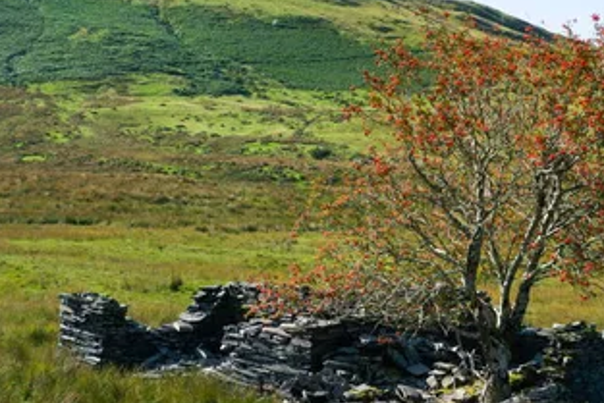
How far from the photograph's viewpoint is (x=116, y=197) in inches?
2110

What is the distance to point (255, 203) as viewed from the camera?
187 ft

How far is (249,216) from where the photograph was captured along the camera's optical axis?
2001 inches

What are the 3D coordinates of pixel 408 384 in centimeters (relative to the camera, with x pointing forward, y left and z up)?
(1570, -194, -339)

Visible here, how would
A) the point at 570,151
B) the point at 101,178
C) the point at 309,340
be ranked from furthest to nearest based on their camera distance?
the point at 101,178, the point at 309,340, the point at 570,151

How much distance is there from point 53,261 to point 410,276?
19.4m

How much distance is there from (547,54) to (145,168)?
66.4 meters

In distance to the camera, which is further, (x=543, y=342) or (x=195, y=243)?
(x=195, y=243)

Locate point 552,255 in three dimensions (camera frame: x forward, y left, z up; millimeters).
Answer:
(14102, -4110, -879)

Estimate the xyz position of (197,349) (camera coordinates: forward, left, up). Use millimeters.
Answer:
(18163, 2316, -3283)

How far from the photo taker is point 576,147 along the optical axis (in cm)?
1307

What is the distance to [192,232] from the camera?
42.4 m

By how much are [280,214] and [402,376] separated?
1460 inches

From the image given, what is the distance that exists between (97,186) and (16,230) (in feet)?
67.4

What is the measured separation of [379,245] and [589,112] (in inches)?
156

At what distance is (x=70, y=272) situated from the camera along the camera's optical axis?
27929mm

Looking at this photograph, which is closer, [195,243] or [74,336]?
[74,336]

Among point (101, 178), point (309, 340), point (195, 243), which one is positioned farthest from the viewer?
point (101, 178)

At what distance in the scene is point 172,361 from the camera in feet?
56.3

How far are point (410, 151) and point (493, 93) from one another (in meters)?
1.83

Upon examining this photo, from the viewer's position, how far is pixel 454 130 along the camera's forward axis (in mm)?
13875

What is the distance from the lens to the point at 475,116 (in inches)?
558

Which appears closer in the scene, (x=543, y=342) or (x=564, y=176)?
(x=564, y=176)
